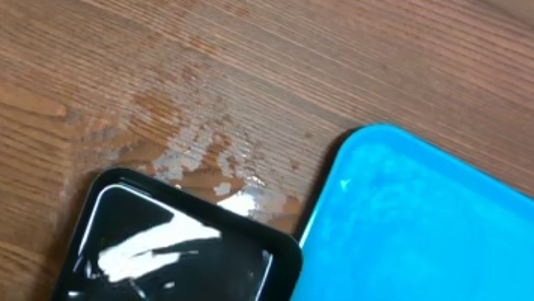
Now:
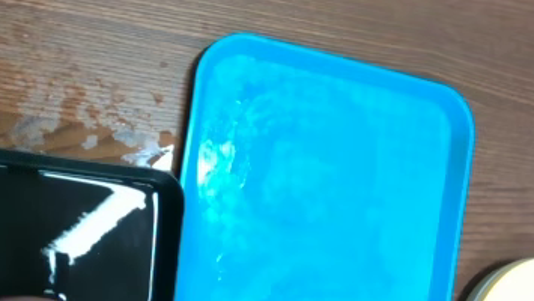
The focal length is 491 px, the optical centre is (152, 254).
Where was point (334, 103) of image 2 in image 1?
[457, 210]
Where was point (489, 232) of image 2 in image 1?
out of view
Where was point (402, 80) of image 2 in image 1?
[528, 205]
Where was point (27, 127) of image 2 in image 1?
[171, 160]
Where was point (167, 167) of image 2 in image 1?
[287, 231]
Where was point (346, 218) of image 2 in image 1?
out of view
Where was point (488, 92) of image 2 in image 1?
out of view
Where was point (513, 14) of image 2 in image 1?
out of view
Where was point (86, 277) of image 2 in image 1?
out of view
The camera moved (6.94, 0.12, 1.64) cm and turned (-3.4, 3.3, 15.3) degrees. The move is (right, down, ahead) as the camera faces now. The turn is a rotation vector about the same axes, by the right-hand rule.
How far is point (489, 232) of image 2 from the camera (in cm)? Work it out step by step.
Match in image 1: out of view, so can't triangulate
Depth: about 52.6 cm
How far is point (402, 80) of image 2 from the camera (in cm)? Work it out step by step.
Match in image 1: (528, 205)
Lens distortion: too large to triangulate
Depth: about 47.4 cm
